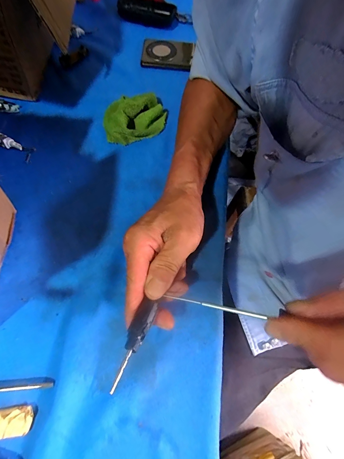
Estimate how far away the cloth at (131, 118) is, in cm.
37.5
